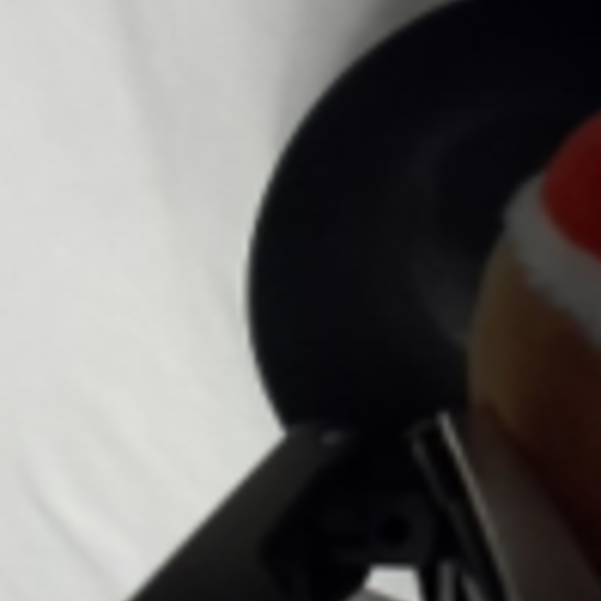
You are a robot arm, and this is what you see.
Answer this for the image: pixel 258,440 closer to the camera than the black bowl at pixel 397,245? No.
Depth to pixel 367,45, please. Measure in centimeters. It's roughly 23.7 cm from the lens.
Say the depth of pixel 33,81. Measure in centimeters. Roughly 26.8 cm from the viewpoint.
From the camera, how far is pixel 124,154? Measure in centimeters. The depth is 26.9 cm.
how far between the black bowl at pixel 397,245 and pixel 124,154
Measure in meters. Looks like 0.103 m.
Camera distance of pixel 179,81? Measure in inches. Depth: 10.1 in.
